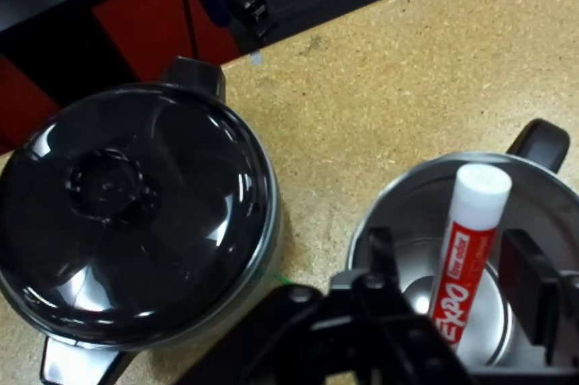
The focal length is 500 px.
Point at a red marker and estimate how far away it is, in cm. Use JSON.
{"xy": [463, 261], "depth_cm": 17.7}
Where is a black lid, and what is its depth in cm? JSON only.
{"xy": [132, 224], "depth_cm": 19.5}
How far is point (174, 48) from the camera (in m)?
0.591
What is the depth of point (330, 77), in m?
0.310
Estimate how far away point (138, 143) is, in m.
0.209
